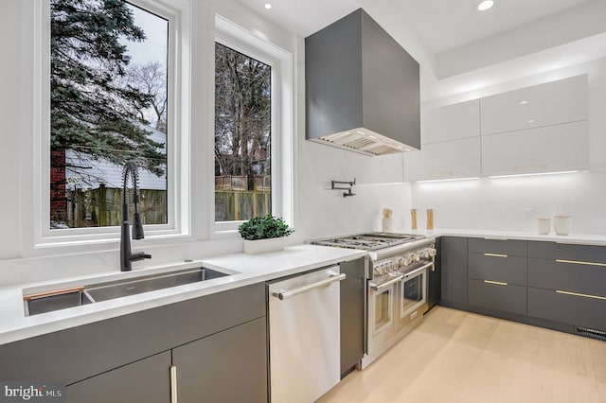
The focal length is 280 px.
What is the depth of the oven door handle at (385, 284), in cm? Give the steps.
Edge pixels: (369, 286), (404, 277)
Actual span: about 25.9 cm
Span in the image = sqrt((404 - 369)^2 + (286 - 277)^2) = 36 px
Distance from the camera = focal length * actual span / span in the image = 280 * 25.9 / 36 = 201.4 cm
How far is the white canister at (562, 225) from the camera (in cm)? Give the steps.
Edge pixels: (561, 214), (561, 235)
Actual span: about 20.4 cm
Span in the image = 235 - 214 = 21 px
Distance from the camera = focal length * actual span / span in the image = 280 * 20.4 / 21 = 272.0 cm
